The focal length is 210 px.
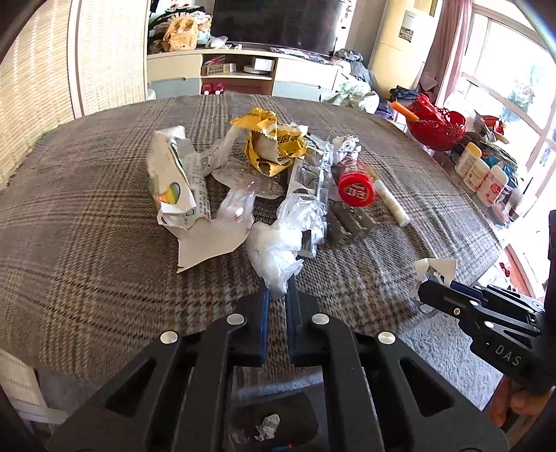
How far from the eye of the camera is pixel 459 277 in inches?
6.98

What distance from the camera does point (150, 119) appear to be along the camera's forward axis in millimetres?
302

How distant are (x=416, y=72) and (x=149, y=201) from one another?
7.021 ft

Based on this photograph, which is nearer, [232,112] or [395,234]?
[395,234]

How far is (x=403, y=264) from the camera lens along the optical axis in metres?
0.178

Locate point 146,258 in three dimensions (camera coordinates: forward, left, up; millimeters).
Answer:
(139, 100, -26)

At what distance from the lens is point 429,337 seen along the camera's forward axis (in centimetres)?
12.9

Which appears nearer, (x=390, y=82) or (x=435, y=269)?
(x=435, y=269)

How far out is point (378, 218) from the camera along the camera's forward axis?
215 mm

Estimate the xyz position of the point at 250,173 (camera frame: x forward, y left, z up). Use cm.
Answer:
(19.6, 2.6, 4.7)

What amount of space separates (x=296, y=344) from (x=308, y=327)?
1.0cm

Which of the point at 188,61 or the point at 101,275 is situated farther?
the point at 188,61

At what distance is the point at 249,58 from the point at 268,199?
4.949ft

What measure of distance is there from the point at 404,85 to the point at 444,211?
179.7 centimetres

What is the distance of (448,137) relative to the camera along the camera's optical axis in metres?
0.421

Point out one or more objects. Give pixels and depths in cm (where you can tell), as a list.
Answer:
- table (86, 194)
- dark television screen (275, 24)
- tall cream appliance (403, 45)
- pink curtain (455, 45)
- low cream TV cabinet (244, 75): 121.0 cm

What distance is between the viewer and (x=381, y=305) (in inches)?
5.76

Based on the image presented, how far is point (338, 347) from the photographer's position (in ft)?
0.197
